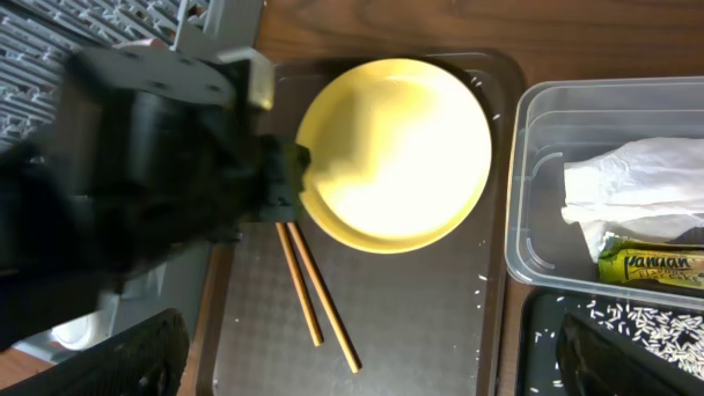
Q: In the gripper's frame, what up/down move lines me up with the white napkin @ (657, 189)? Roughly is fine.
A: 0.03 m down
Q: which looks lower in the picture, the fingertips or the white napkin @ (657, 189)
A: the fingertips
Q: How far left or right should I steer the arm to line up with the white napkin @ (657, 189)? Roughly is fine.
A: 0.21 m right
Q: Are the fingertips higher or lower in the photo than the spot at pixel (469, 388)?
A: higher
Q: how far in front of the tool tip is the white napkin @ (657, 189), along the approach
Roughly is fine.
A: 0.18 m
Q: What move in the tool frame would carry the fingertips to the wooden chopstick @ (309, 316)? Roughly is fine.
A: 0.06 m left / 0.18 m down / 0.22 m forward
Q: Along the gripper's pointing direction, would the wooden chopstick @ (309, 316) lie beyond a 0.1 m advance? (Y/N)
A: Y
